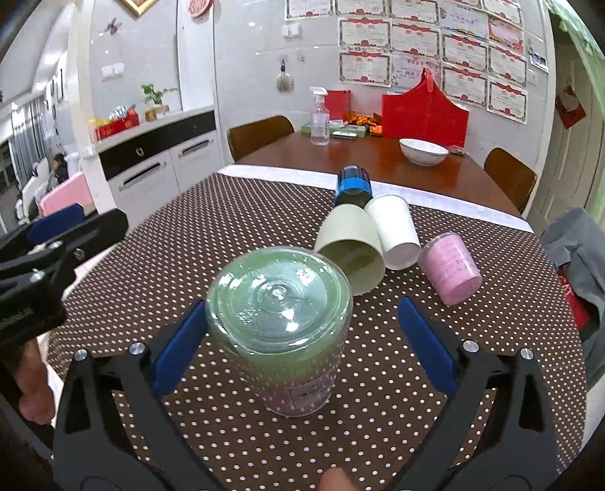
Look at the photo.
measured depth of point 426,298 (millimeters): 244
est. distance point 435,180 to point 268,178 (millimeters): 434
viewer distance to point 435,180 (millimeters): 541
depth gap point 161,98 vs point 268,178 (millimeters): 526
point 295,363 depth estimate (millimeters): 80
point 300,266 distance from lens (millimeters): 110
spatial distance point 295,363 to point 426,298 (millimeters): 223
estimated depth of point 241,275 (millimeters): 106
